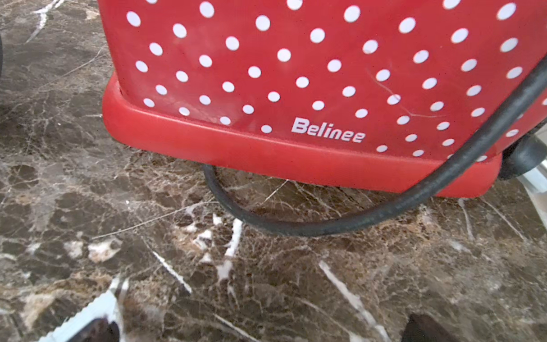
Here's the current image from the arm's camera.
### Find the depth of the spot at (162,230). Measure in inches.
~6.9 inches

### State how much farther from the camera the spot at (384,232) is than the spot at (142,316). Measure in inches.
~2.2 inches

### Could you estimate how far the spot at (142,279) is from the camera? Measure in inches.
~6.3 inches

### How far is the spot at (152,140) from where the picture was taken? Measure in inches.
~7.2 inches

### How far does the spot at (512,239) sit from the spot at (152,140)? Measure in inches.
~10.1 inches

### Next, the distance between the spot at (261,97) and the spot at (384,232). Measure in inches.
~4.7 inches

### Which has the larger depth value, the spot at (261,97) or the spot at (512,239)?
the spot at (512,239)

